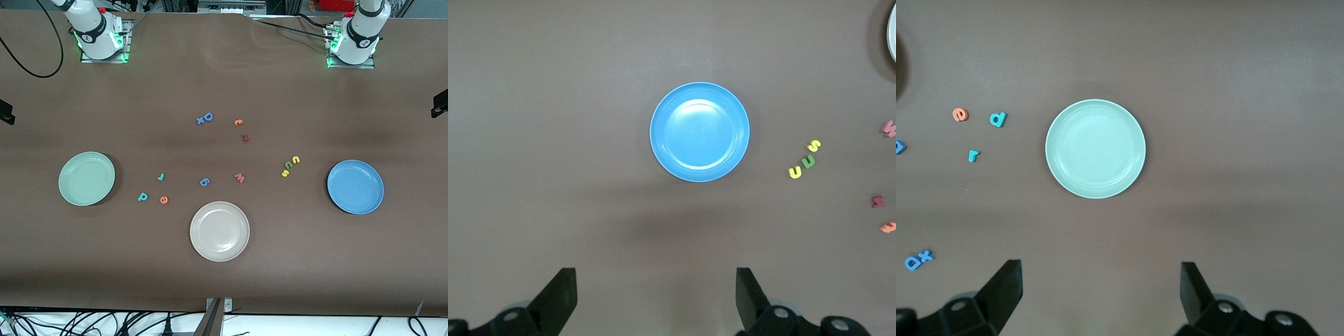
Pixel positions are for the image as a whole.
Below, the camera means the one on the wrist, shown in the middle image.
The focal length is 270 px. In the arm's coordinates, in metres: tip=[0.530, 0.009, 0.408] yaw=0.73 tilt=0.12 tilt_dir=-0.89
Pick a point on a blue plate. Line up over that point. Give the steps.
Blue plate: at (700, 132)
Going straight down, the gripper lands at: (670, 160)
Gap right in the picture ~ 0.063 m
Gap up in the picture ~ 0.057 m
Picture right, in the arm's axes = (cos(yaw), sin(yaw)) = (cos(0.73), sin(0.73)) = (0.745, 0.667)
Picture up, in the arm's axes = (-sin(yaw), cos(yaw)) = (-0.667, 0.745)
Move = gap right * picture right + gap up * picture up = 0.063 * (0.745, 0.667) + 0.057 * (-0.667, 0.745) = (0.009, 0.084) m
New position = tip + move = (0.530, 0.009) + (0.009, 0.084) = (0.539, 0.093) m
Distance to move = sqrt(0.009**2 + 0.084**2) = 0.084 m
Lined up to begin with (within 0.02 m)? 0.084 >= 0.02, so no
